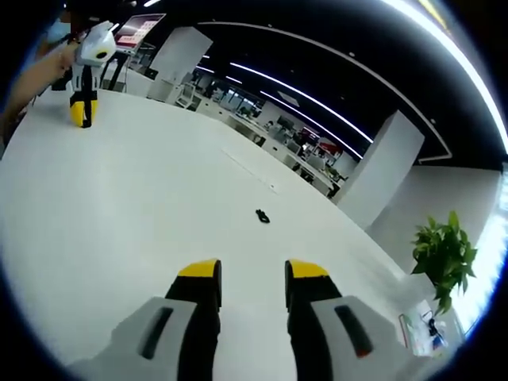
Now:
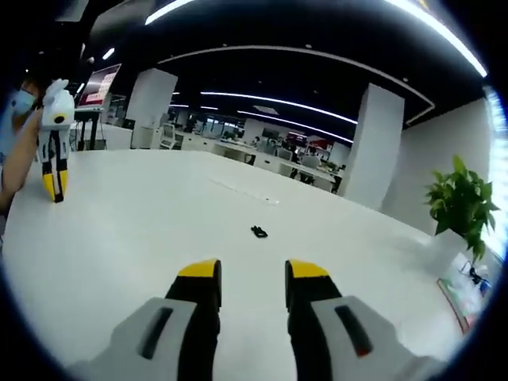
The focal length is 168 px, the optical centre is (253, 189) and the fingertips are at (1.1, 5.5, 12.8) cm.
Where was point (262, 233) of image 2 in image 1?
[265, 219]
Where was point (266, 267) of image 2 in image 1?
[266, 257]
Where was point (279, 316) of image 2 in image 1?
[277, 315]
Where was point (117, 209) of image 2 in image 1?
[131, 160]
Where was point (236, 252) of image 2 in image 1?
[238, 237]
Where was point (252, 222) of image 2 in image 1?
[257, 205]
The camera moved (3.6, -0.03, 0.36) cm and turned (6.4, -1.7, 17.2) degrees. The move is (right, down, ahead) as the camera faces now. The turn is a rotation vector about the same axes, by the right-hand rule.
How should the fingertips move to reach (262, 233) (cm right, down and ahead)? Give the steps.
Match in image 1: (265, 219)
Lens distortion: small
With the camera's turn undone = (265, 219) rotated by (-6.4, 1.7, -17.2) degrees = (282, 233)
Parallax in x = 282 - 262 = 20 px
Pixels from centre = 282 - 253 = 29 px
Depth = (focal length · move right - pixels from centre · move ahead) / parallax = (168 · 3.6 - 29 · 0.36) / 20 = (604.8 - 10.44) / 20 = 594.36 / 20 = 29.7 cm
Right of the camera ≈ 1.6 cm
Down from the camera ≈ 8.1 cm
From the fingertips = (right, down, depth) - fingertips = (1.6, 8.1, 29.7) - (1.1, 5.5, 12.8) = (0.5, 2.6, 16.9) cm
Between the fingers? no
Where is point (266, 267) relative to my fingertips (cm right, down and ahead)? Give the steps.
Match in image 1: (266, 257)
Lens distortion: small
With the camera's turn undone = (266, 257) rotated by (-6.4, 1.7, -17.2) degrees = (295, 272)
Parallax in x = 295 - 266 = 29 px
Pixels from centre = 295 - 253 = 42 px
Depth = (focal length · move right - pixels from centre · move ahead) / parallax = (168 · 3.6 - 42 · 0.36) / 29 = (604.8 - 15.12) / 29 = 589.68 / 29 = 20.3 cm
Right of the camera ≈ 1.7 cm
Down from the camera ≈ 10.3 cm
From the fingertips = (right, down, depth) - fingertips = (1.7, 10.3, 20.3) - (1.1, 5.5, 12.8) = (0.6, 4.8, 7.5) cm
Between the fingers? no
